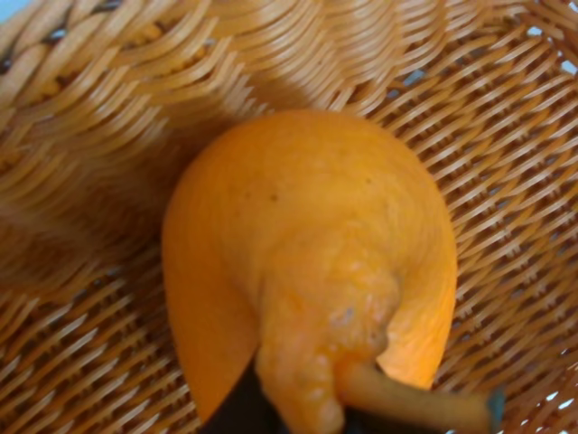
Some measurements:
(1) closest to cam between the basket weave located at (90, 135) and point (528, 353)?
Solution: The basket weave located at (90, 135).
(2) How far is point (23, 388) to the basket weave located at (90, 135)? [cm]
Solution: 10 cm.
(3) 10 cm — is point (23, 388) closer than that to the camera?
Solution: No.
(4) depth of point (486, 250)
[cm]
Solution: 18 cm.
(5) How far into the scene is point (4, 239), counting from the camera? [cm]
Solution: 13 cm.
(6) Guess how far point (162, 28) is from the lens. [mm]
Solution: 105 mm.
